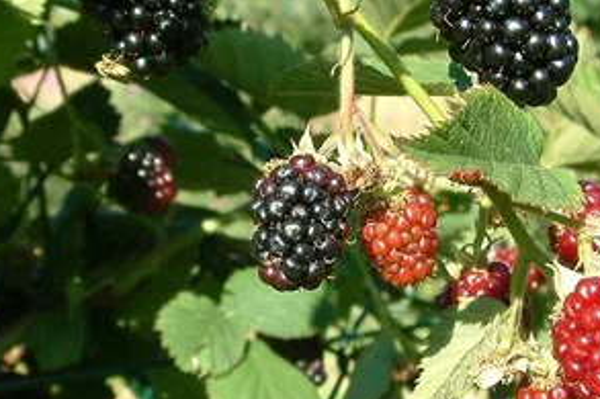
Question: At what distance from the camera does the plant stem at 396,68 appear? In centimetres, please. Roughly is fine.
Answer: 28

